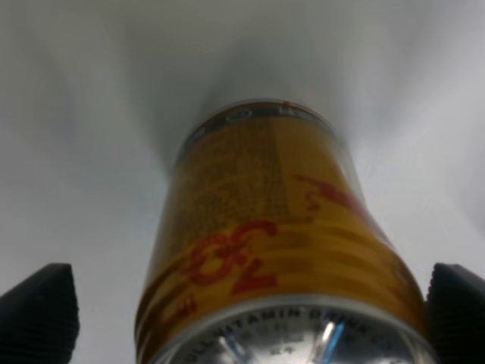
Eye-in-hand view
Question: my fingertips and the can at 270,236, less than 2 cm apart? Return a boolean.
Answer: False

